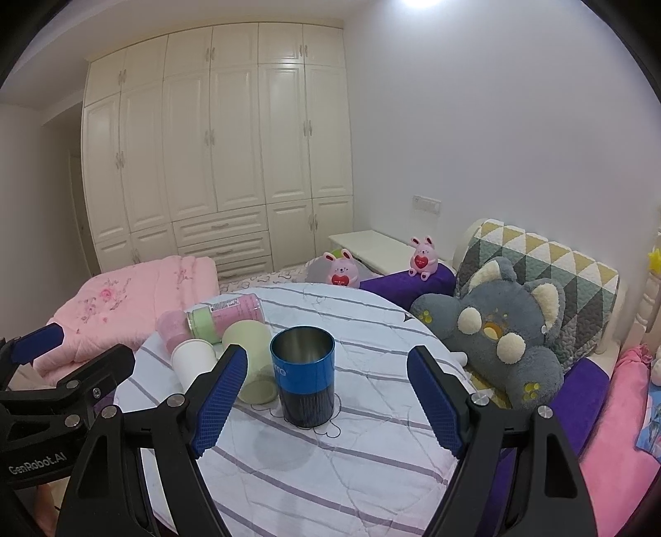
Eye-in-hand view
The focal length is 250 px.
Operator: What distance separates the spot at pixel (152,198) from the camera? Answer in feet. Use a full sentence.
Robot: From where the picture was taken, the spot at pixel (152,198) is about 5.2 ft away.
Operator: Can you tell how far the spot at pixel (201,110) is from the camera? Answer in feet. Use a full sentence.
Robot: The camera sees the spot at pixel (201,110) at a depth of 4.8 ft.
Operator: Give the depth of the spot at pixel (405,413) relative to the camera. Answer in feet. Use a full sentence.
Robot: The camera sees the spot at pixel (405,413) at a depth of 0.9 ft.
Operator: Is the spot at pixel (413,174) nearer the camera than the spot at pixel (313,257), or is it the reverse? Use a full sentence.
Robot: From the camera's viewpoint, the closer of the spot at pixel (413,174) and the spot at pixel (313,257) is the spot at pixel (413,174).
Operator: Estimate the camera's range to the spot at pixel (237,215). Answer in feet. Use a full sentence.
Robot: From where the picture was taken, the spot at pixel (237,215) is about 6.3 ft away.
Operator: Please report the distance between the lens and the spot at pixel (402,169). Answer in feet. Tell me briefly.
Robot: The depth of the spot at pixel (402,169) is 4.9 ft.
